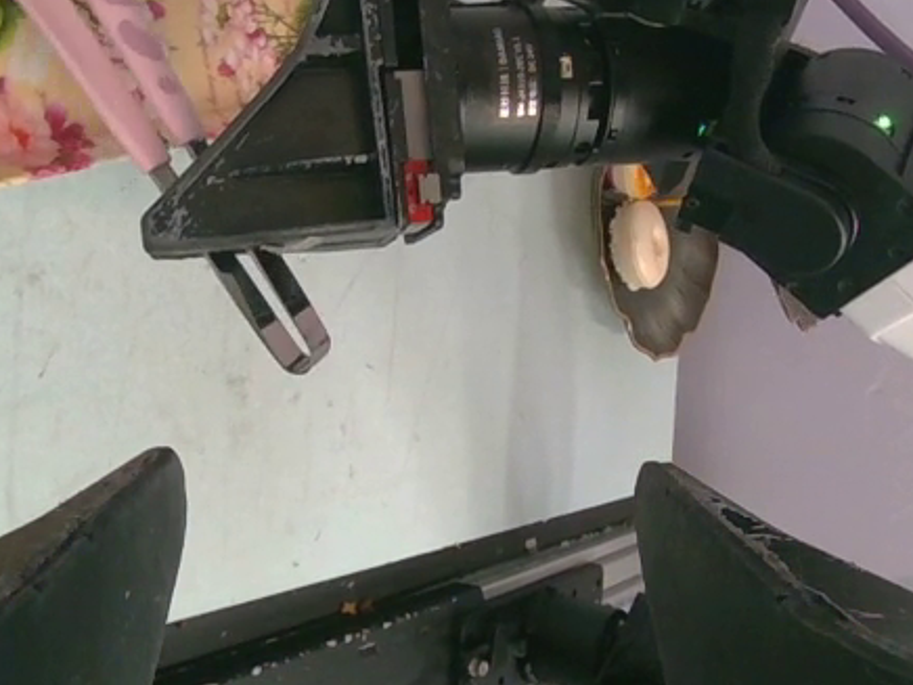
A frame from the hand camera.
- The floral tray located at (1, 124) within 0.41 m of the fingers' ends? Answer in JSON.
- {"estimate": true}
